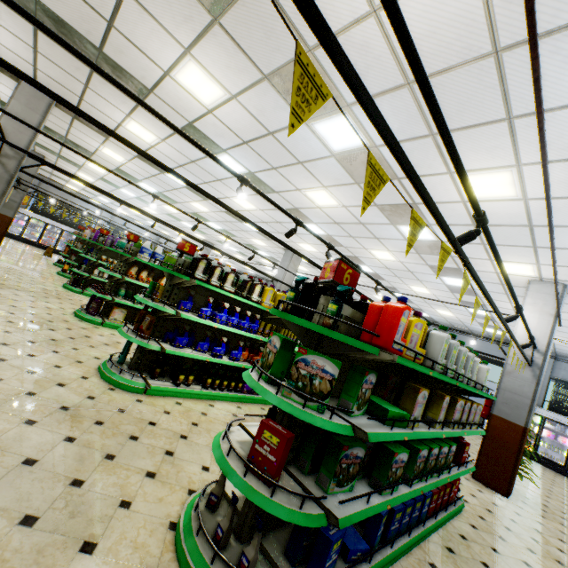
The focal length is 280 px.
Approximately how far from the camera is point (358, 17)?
2910mm

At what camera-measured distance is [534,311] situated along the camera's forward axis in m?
6.88

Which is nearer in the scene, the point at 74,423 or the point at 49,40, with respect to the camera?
the point at 74,423

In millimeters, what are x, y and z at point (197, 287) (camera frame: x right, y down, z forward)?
(-1608, 58, 5277)

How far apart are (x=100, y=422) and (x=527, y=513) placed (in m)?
8.04

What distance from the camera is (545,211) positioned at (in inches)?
181

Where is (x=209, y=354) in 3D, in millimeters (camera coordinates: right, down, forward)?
(-1372, 1306, 5258)

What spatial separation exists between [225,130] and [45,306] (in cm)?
608

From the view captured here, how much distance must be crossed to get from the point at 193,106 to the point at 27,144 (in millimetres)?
4970

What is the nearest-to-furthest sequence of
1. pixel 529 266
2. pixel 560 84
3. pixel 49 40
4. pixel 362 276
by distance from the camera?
1. pixel 560 84
2. pixel 49 40
3. pixel 529 266
4. pixel 362 276

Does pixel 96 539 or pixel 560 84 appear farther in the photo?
pixel 560 84

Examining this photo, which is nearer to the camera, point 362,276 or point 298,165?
point 298,165

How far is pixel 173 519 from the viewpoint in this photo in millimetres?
2355

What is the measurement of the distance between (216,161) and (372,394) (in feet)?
10.5

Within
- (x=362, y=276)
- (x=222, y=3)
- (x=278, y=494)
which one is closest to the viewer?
(x=278, y=494)

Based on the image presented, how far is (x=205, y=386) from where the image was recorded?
5180 millimetres

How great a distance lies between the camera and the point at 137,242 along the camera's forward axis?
25.7 feet

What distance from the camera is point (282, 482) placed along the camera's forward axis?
2.12m

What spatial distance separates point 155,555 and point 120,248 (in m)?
6.92

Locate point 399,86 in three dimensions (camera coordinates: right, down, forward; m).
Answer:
(1.41, -2.41, 3.47)

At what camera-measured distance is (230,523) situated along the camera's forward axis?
209 cm

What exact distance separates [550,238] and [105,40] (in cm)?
734

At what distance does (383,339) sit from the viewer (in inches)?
88.3
